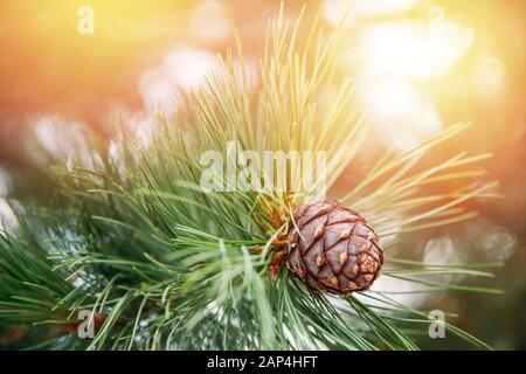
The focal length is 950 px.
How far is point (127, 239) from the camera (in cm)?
66.6
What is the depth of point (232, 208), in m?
0.581
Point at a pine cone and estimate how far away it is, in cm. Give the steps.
Pixel: (333, 249)
Endpoints: (293, 214), (373, 281)
Size in the image = sqrt((373 - 293)**2 + (281 - 214)**2) = 104 px
Real size ~ 6.0 cm
Distance = focal length * real size / size in the image = 950 * 6.0 / 104 = 54.8 cm
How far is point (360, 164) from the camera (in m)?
0.811
